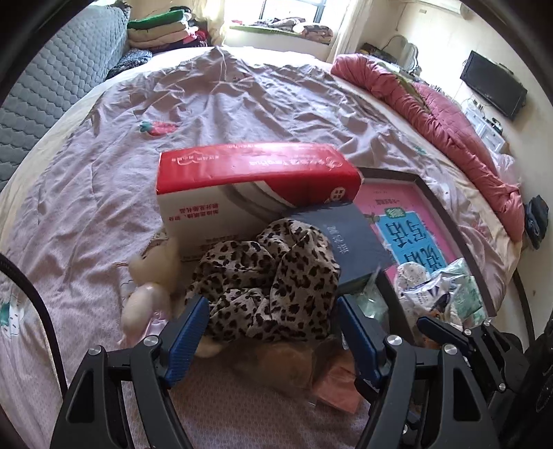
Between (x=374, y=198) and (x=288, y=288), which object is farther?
(x=374, y=198)

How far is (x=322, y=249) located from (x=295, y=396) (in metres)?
0.11

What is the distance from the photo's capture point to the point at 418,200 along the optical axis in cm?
31.7

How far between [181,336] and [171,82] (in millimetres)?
560

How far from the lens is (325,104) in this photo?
0.49m

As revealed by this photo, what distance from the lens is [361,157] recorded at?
0.32 metres

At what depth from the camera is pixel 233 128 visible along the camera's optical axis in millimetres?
310

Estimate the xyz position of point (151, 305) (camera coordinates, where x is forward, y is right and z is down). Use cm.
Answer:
(11.2, -7.7, 4.0)

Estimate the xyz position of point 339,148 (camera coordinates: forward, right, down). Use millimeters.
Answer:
(323, 110, -158)

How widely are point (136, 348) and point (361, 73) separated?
48.76 inches

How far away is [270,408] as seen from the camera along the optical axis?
0.405 ft

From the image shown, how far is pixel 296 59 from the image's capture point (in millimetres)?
974

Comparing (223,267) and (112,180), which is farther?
(112,180)

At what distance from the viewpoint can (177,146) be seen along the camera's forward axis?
28.2 cm

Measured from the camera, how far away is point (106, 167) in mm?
224

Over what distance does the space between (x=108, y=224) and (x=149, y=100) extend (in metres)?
0.35

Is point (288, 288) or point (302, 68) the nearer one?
point (288, 288)

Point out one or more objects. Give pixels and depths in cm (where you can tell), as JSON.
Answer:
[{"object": "crumpled leopard-print cloth", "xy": [266, 276], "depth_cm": 13.8}, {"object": "cream plush toy", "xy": [149, 294], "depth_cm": 11.4}, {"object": "red-and-white carton", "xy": [256, 187], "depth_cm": 15.0}, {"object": "rolled pink quilt", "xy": [449, 121]}]
